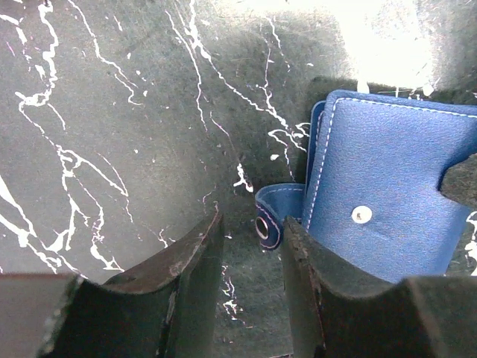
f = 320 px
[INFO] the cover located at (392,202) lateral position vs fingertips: Right: 2.5in
